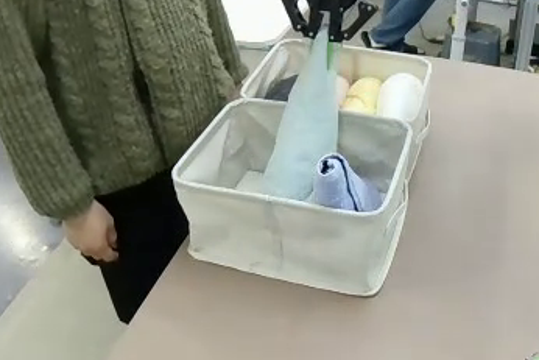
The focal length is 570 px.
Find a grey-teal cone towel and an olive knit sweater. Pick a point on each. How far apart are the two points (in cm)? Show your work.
Grey-teal cone towel: at (306, 120), depth: about 72.0 cm
Olive knit sweater: at (86, 13), depth: about 69.4 cm
Gap across the image: about 33.7 cm
Depth gap = 72.0 - 69.4 = 2.6 cm
Total distance = sqrt(gap across the image^2 + depth gap^2) = sqrt(33.7^2 + 2.6^2) = 33.8 cm
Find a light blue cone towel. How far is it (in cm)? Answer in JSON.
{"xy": [343, 180], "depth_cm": 64.2}
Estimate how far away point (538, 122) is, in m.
1.040
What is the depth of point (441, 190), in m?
0.881
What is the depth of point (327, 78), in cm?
72.4
